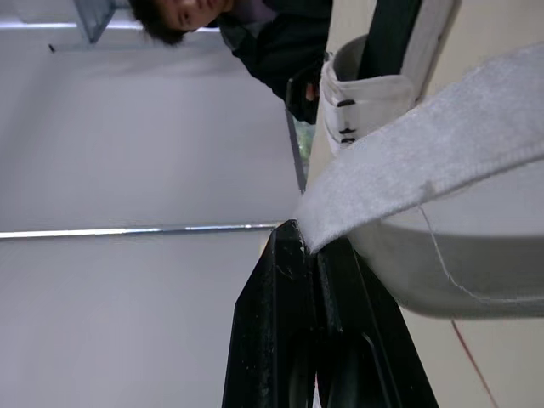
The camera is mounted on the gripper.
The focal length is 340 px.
Would the strap @ (442, 145) be more than 1 inch from the camera in this shot? Answer yes or no.
yes

Distance of the spot at (353, 259) from the lens? Round it.
Maybe 3 inches.

Judge whether the spot at (383, 198) lies more than 1.1 inches away from the camera. Answer yes or no.
yes

What's the z-distance of the spot at (410, 121) from the camera? Round it.
3 inches, roughly.

